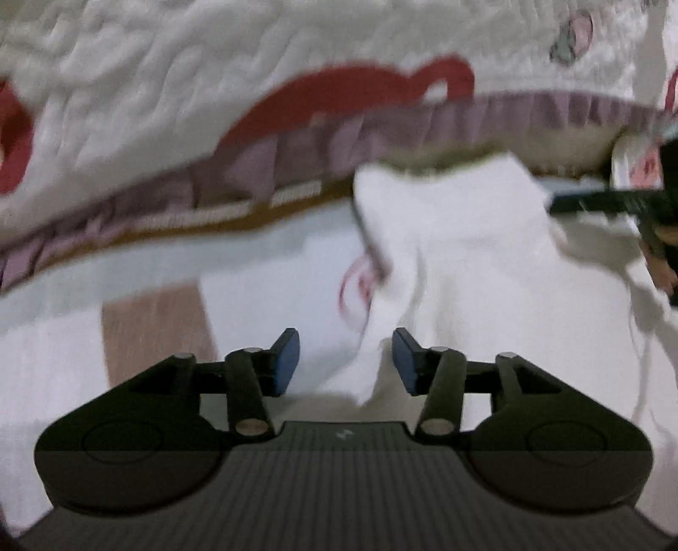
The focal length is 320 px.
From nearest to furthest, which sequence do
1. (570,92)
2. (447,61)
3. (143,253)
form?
(143,253) → (447,61) → (570,92)

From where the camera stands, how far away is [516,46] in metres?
0.194

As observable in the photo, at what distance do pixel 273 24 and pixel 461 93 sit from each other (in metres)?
0.164

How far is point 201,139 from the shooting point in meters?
0.178

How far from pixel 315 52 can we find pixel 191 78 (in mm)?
75

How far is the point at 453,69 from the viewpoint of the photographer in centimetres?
20.3

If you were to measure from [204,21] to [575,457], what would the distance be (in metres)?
0.219

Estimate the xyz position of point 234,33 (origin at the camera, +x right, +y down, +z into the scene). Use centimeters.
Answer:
(-6.0, -12.7, 13.2)

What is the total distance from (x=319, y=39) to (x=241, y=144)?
85 mm

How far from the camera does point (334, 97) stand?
194mm

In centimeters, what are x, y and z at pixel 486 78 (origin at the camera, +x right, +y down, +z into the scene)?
(12.2, -16.2, 21.8)

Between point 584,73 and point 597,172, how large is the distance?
0.277 meters

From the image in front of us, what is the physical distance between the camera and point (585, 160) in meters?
0.393

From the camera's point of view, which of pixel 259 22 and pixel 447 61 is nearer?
pixel 259 22

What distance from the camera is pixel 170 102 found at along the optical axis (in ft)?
0.488

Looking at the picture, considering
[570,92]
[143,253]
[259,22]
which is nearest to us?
[259,22]

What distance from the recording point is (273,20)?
0.441 ft

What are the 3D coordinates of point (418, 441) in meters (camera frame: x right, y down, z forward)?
(0.016, 0.038, 0.060)

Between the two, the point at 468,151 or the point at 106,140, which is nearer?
the point at 106,140

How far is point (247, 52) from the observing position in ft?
0.477

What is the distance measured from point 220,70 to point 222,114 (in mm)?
30

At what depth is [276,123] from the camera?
7.58 inches

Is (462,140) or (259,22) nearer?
(259,22)
